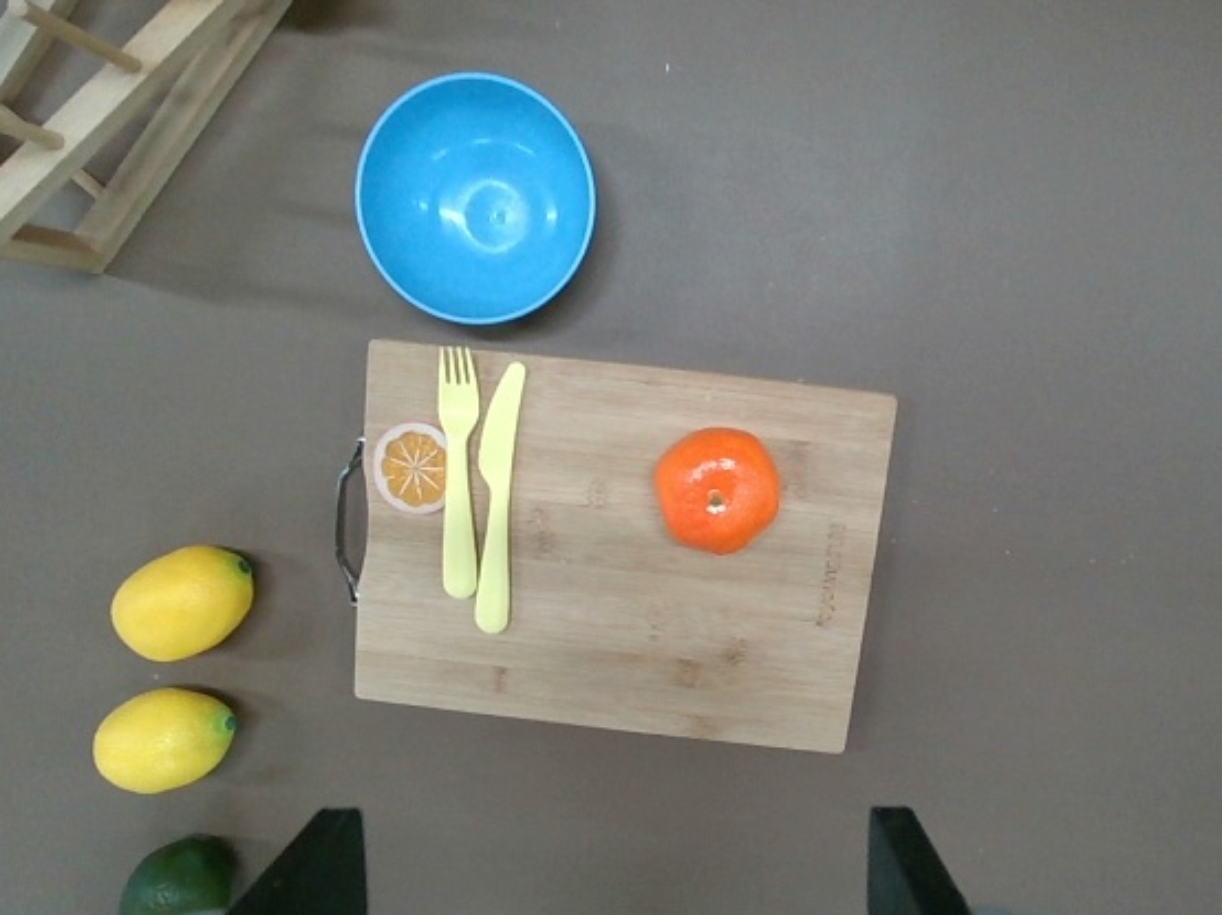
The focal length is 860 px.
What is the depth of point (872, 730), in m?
0.574
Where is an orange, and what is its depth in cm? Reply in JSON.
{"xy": [717, 481], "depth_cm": 47.8}
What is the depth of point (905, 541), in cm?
55.2
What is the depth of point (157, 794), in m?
0.594
